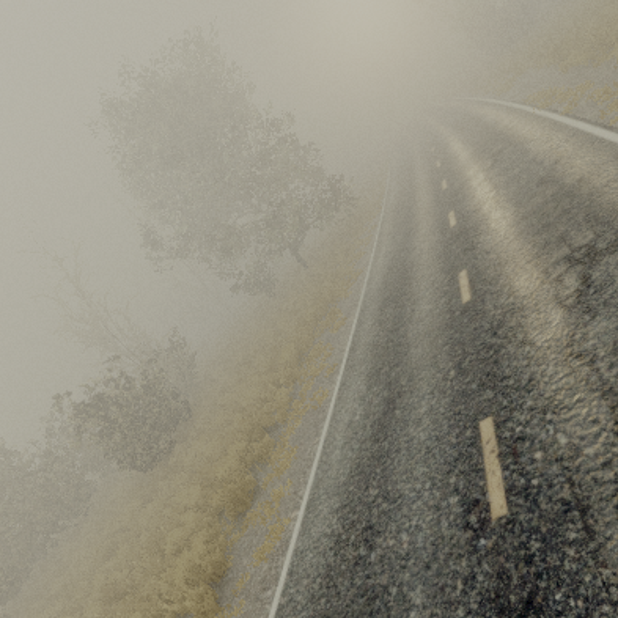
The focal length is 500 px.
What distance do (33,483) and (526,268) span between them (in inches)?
958

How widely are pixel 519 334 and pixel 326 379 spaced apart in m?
6.71

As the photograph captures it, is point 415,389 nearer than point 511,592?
No

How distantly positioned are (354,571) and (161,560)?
8.03 m

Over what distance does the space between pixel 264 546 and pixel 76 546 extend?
1714 cm

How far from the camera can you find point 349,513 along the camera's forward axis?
6716 millimetres

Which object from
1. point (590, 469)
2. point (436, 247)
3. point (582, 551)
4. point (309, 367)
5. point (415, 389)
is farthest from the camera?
point (309, 367)

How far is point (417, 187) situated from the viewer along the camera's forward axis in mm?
22627

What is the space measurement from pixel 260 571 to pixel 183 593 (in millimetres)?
1629

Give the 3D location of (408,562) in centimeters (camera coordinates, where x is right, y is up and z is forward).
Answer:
(104, -266, 506)

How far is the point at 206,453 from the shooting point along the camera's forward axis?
15.4 metres

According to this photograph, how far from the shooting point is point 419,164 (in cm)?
2818

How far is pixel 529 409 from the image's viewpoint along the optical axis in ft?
17.8

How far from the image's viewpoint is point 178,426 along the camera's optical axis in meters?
23.9

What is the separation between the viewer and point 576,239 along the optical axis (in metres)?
7.67

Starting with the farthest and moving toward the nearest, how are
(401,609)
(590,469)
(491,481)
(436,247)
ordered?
1. (436,247)
2. (491,481)
3. (401,609)
4. (590,469)

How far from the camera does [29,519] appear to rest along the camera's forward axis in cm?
2331

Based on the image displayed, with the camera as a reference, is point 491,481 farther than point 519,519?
Yes

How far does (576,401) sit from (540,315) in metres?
2.03

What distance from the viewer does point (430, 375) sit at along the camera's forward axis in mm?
7914

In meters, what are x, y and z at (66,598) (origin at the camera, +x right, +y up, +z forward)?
(-7.76, -9.34, 15.83)

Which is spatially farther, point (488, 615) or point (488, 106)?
point (488, 106)

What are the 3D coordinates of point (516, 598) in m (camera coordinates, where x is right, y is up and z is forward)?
(1.65, -2.31, 3.79)
